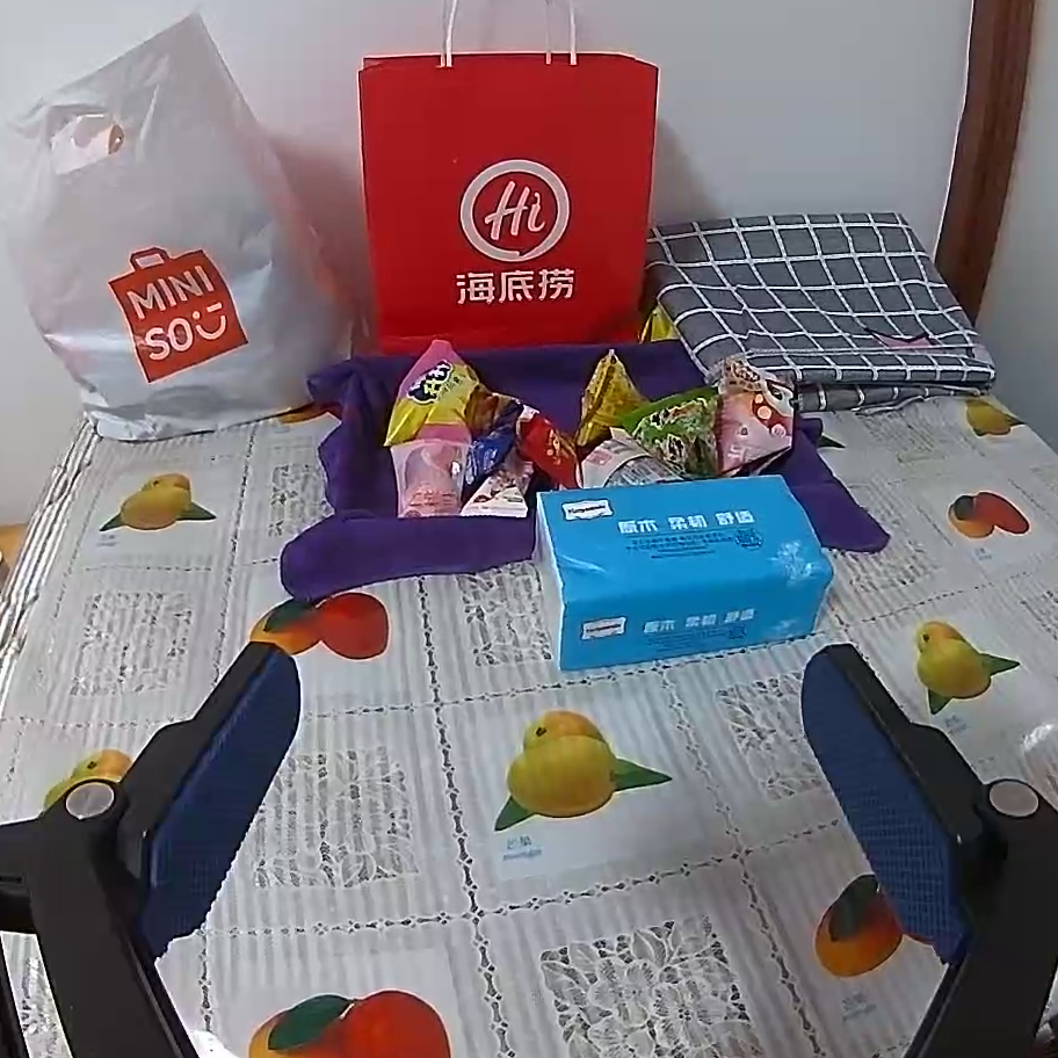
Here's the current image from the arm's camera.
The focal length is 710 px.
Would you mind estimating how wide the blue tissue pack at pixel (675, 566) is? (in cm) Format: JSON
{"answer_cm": 10.0}

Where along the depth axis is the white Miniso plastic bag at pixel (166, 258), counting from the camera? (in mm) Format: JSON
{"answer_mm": 443}

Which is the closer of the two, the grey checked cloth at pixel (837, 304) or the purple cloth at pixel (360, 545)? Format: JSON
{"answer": "purple cloth"}

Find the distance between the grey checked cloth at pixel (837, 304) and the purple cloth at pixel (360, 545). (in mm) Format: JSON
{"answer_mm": 512}

